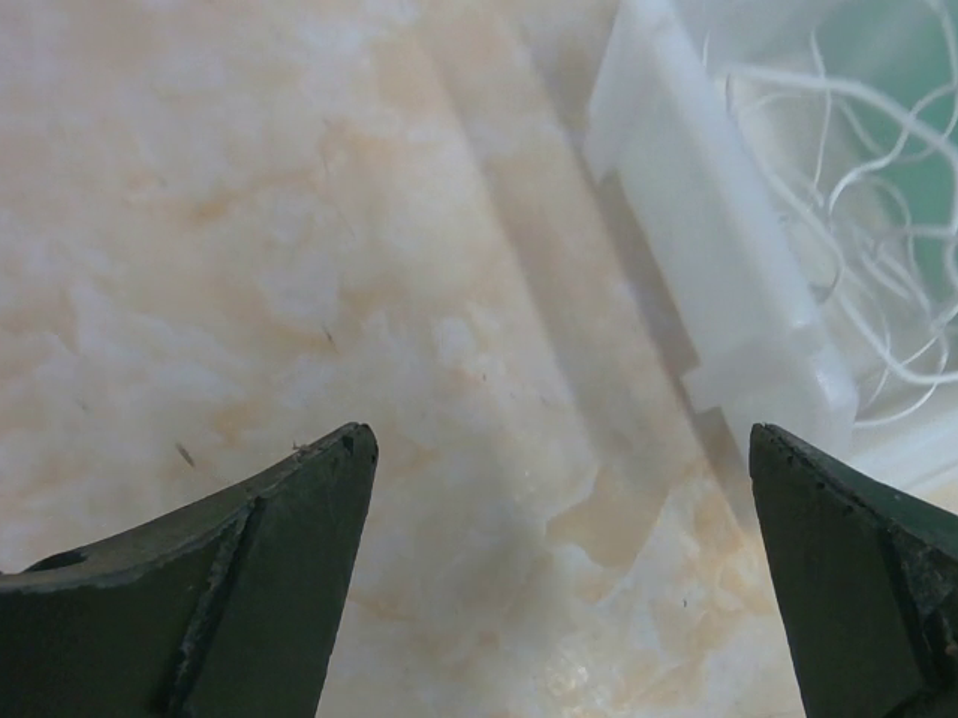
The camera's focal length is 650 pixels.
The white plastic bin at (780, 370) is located 2 inches from the end effector's fingertips.
